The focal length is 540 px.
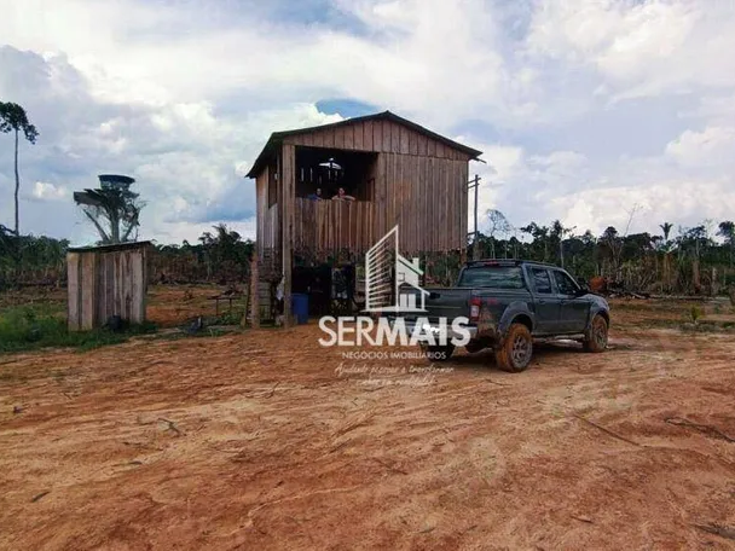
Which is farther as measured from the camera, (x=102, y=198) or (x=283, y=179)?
(x=102, y=198)

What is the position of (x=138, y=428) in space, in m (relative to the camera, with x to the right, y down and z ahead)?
(-2.32, 1.55, 5.48)

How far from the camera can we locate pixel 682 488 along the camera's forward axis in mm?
4000

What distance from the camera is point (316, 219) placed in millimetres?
14969

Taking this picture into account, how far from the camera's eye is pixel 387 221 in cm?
1535

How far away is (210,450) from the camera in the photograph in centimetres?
481

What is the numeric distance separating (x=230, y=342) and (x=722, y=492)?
9.66 metres

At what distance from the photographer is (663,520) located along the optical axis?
3.51 metres

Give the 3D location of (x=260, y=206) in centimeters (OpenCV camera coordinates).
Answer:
(-385, -250, 1947)

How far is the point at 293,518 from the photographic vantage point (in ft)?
11.4

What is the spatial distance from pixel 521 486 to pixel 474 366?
4.76 metres

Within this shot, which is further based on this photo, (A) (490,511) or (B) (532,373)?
(B) (532,373)

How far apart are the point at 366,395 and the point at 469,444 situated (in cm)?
213

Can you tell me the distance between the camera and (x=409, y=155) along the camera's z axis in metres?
15.5

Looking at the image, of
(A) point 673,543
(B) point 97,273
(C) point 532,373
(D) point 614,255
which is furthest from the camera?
(D) point 614,255

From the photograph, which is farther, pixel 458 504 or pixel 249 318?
pixel 249 318

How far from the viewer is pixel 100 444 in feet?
16.4

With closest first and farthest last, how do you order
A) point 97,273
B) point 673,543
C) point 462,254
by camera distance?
point 673,543 < point 97,273 < point 462,254

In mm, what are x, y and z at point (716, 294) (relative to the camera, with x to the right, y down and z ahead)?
(15668, 836, 24435)

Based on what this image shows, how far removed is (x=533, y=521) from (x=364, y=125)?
511 inches

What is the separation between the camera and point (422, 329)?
814 cm

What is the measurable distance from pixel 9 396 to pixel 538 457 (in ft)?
21.1

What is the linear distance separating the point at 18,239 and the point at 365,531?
34.9 meters
